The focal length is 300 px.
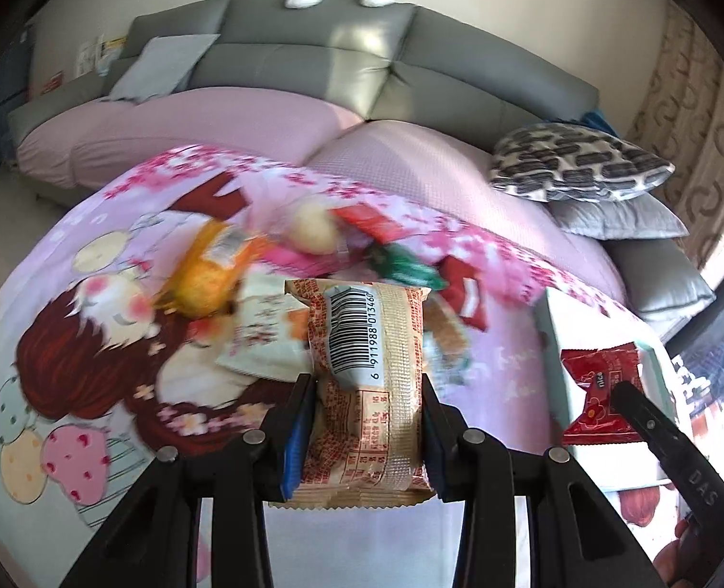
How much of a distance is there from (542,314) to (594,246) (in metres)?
0.411

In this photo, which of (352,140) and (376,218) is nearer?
(376,218)

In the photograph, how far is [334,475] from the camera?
0.081m

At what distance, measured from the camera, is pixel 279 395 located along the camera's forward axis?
18.4 centimetres

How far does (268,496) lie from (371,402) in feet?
0.139

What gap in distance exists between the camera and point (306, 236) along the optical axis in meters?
0.262

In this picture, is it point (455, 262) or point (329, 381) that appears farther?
point (455, 262)

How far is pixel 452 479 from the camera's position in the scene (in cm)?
6.4

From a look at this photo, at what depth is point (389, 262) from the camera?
0.795 ft

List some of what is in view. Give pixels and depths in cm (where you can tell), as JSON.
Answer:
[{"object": "cartoon-print cloth", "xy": [98, 360]}, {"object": "beige snack packet", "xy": [369, 384], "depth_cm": 8.9}]

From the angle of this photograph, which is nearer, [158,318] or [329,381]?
[329,381]

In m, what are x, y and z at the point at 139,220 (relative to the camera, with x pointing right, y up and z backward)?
(-0.234, 0.080, -0.239)

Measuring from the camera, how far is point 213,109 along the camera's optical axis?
1.902ft

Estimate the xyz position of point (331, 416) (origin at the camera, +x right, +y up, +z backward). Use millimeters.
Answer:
(-10, -41, -92)

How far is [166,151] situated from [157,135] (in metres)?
0.219

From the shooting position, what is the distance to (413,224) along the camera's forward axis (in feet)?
1.192

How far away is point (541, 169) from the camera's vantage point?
47.1 cm

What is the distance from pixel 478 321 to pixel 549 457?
21.1cm
